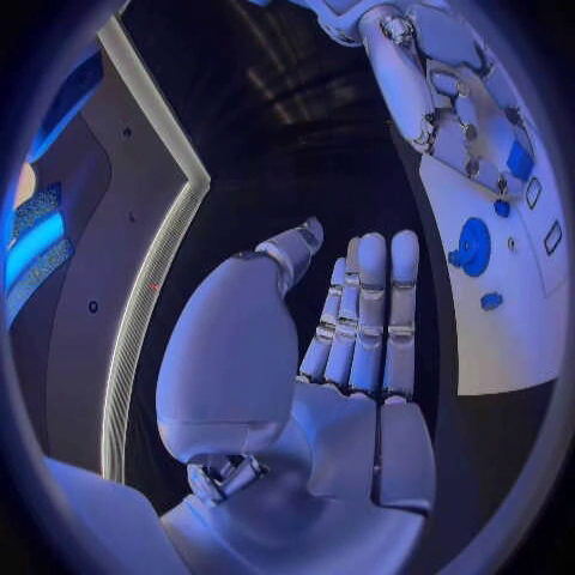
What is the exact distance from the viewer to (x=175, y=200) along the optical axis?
46.41 inches

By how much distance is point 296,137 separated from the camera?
3.762 feet

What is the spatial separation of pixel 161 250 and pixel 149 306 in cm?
36.3

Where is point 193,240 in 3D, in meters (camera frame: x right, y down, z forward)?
(-0.744, -0.295, 1.118)

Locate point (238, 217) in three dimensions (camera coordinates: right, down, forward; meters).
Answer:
(-0.332, -0.370, 1.008)

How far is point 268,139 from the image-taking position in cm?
117.9

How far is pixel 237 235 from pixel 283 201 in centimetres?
31.6

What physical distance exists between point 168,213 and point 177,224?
0.123 m

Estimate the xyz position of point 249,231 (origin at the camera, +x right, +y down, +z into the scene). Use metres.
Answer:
(-0.231, -0.260, 0.912)

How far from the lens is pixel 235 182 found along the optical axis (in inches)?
48.09

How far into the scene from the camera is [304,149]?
1.043 meters

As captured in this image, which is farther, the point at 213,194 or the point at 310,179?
the point at 213,194

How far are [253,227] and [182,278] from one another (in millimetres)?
583

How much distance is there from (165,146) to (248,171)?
90.7cm

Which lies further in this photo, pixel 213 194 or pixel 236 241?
pixel 213 194

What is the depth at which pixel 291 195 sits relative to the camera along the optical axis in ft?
2.944

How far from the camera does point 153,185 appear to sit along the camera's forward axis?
3.316 ft

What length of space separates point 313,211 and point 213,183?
1179 mm

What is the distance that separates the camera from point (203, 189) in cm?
137.6

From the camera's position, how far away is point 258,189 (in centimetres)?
104.9
